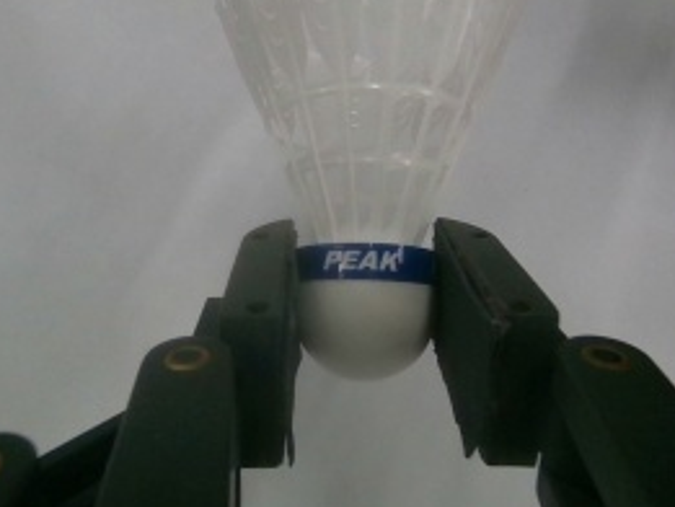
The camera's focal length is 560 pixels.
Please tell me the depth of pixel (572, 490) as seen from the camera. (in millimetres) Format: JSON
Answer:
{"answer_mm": 73}
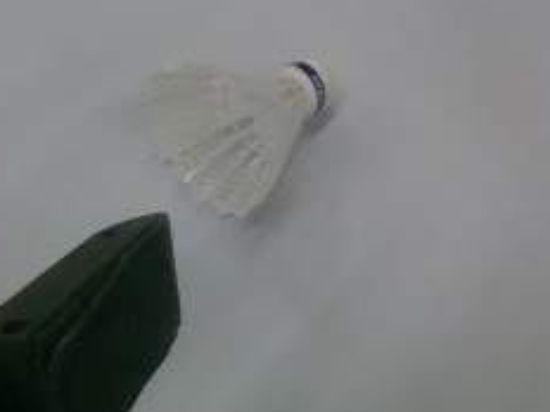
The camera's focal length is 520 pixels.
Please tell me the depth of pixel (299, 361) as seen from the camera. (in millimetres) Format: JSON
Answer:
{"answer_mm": 198}
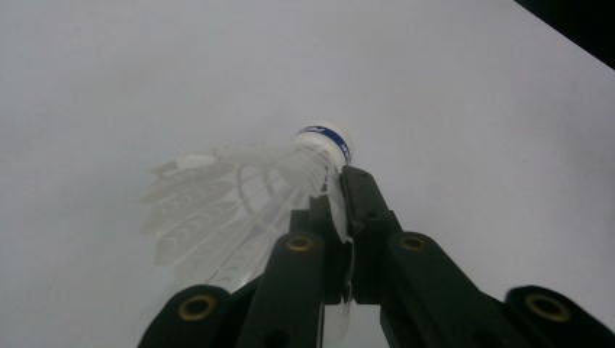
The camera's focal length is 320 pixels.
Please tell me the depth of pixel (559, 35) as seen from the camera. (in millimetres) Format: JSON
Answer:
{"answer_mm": 322}
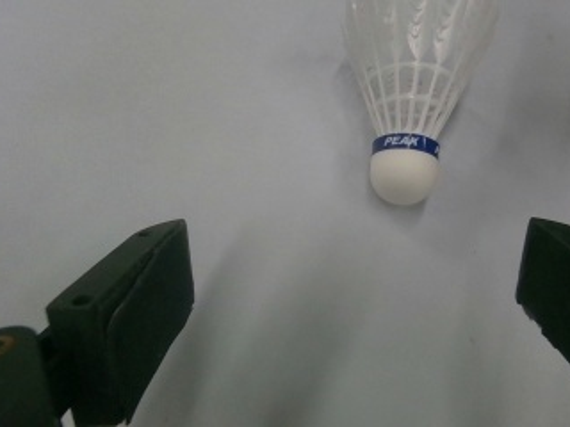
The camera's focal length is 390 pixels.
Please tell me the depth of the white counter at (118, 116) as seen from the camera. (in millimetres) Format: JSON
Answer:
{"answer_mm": 154}
